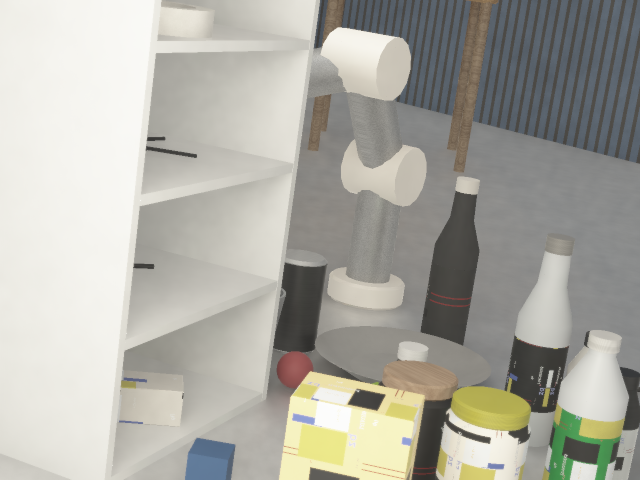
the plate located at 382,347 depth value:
1.56 metres
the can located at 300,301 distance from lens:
1.48 metres
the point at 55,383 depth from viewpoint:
1.07 metres
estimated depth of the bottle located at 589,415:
1.11 metres
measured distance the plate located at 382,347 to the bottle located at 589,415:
0.48 metres
